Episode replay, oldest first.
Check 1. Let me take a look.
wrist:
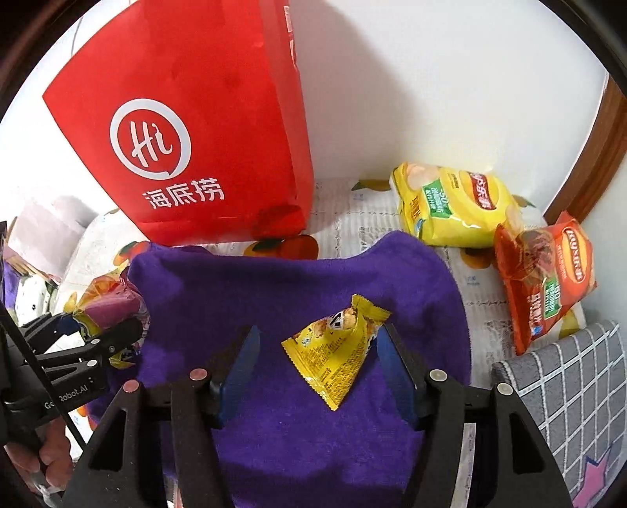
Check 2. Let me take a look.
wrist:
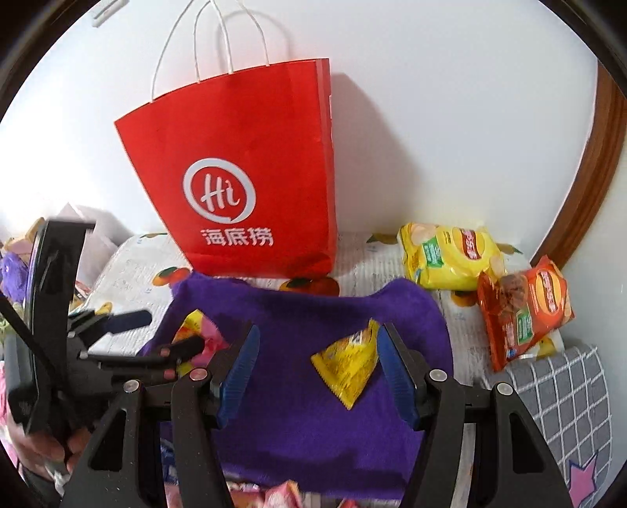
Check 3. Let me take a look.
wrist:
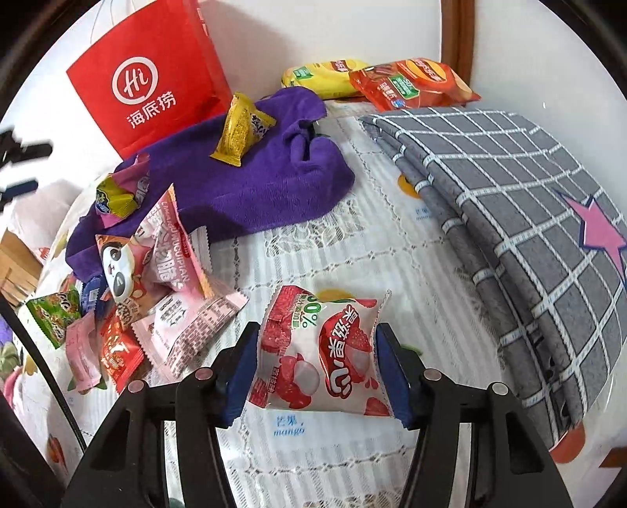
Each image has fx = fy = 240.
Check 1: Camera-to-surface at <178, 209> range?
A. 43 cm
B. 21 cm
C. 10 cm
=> B
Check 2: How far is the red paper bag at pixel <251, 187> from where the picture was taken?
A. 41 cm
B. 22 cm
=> B
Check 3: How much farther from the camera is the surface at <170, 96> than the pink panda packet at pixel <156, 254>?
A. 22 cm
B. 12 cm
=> B
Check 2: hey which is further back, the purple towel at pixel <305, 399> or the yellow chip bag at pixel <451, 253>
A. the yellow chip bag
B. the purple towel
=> A
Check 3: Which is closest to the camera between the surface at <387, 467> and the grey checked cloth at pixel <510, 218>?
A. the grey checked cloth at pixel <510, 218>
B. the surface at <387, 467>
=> B
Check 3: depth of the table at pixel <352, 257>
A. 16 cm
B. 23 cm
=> A
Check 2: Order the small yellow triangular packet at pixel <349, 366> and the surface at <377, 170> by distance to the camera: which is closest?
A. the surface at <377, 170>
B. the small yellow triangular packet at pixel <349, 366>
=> B
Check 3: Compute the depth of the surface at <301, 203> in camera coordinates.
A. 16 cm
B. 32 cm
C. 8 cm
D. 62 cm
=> A
